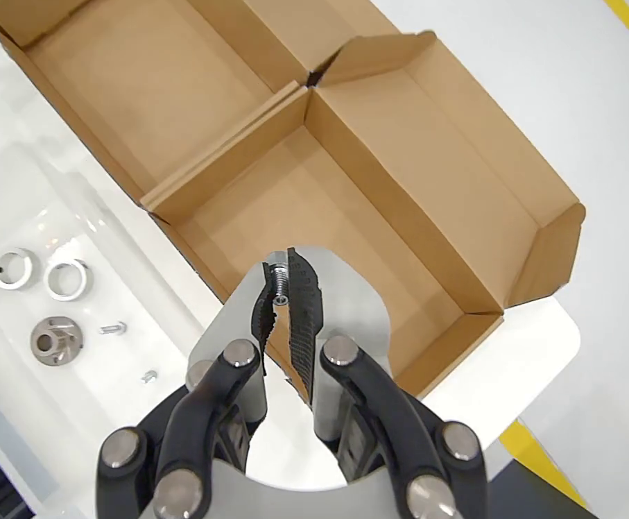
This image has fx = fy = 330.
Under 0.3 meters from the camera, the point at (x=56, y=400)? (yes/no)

no

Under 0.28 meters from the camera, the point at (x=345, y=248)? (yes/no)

no

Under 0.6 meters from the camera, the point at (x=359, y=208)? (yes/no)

yes

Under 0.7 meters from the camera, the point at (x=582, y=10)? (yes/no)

no

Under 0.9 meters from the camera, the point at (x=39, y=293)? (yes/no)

yes

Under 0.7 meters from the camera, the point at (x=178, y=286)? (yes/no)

yes

